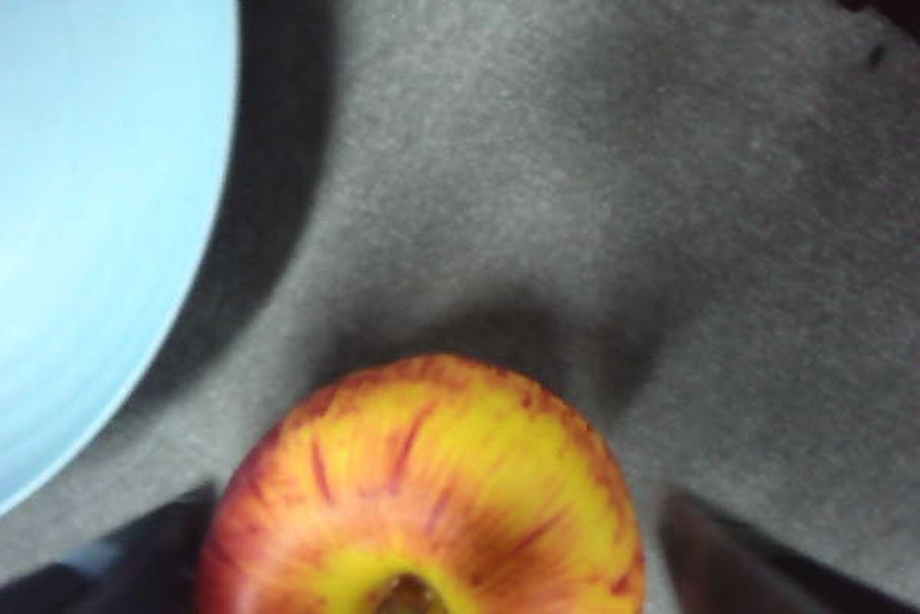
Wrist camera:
### With respect to the blue plate @ (86,111), is the apple on the right or the left as seen in the photo?
right

### Against the apple, is the blue plate @ (86,111) nearer to or farther from the camera? Reply closer or farther.
farther

### Tell me whether the apple needs to go down or up in the image to reach the blue plate @ (86,111).
up

